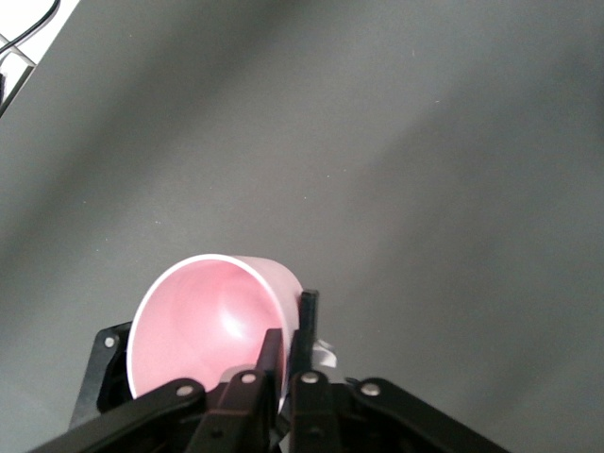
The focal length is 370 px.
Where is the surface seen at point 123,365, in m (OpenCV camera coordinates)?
(-0.094, 0.071, 0.188)

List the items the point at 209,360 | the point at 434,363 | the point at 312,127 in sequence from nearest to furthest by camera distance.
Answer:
the point at 209,360
the point at 312,127
the point at 434,363

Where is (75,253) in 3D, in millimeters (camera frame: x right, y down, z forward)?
(-332, 37, 525)

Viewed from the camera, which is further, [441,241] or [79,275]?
[79,275]

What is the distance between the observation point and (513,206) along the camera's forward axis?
0.481 meters

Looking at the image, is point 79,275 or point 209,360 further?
point 79,275

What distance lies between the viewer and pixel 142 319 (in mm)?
166

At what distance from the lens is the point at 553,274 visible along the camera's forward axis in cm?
50.2

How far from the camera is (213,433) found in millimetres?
87

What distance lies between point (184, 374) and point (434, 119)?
41.4 centimetres

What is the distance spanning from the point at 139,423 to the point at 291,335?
0.067 meters

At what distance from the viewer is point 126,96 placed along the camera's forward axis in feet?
1.539

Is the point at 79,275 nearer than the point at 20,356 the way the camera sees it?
Yes

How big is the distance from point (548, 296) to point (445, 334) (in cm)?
15.1

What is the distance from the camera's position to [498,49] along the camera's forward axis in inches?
17.18

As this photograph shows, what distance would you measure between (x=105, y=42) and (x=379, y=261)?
0.455 meters

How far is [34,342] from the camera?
56.4 cm

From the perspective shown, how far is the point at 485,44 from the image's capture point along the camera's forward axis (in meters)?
0.436

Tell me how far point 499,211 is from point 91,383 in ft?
1.596

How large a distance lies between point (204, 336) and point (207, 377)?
22mm

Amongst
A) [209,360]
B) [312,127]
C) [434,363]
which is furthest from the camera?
[434,363]

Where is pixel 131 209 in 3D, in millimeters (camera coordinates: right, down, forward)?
(-240, -26, 505)

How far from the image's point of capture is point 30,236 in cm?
52.2
